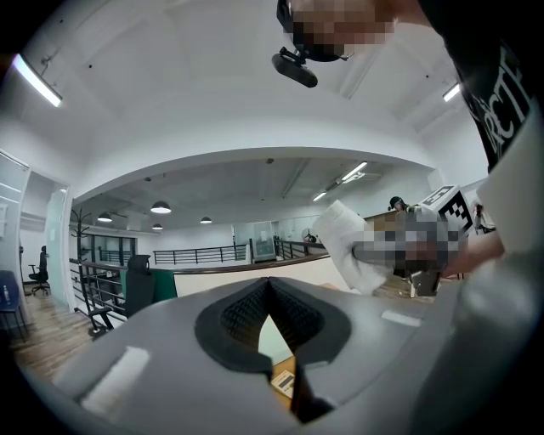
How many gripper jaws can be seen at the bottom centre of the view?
There are two gripper jaws.
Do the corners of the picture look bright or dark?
Dark, nearly black
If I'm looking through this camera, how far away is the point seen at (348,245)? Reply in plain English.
The camera depth at the point seen at (348,245) is 0.7 feet.
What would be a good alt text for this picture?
A wide-angle view from a gripper in a white-walled indoor space, with a person partly visible on the right.
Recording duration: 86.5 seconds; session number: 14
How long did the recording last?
86.5 seconds
